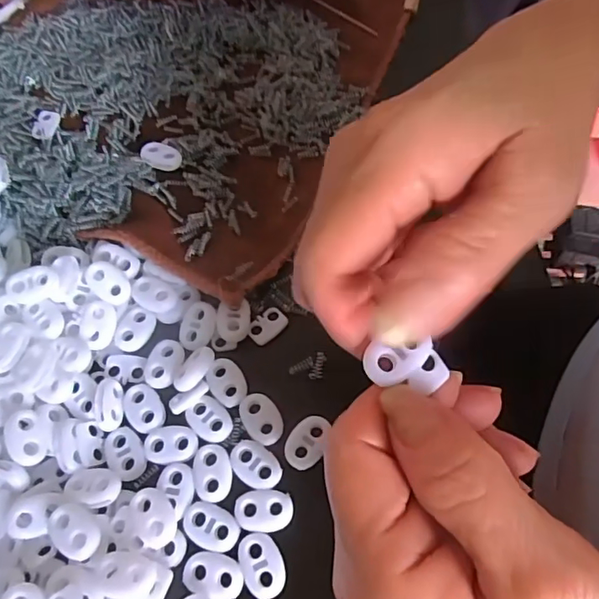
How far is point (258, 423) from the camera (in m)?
0.219
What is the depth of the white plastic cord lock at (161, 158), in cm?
28.5
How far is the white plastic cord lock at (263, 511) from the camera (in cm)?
20.4
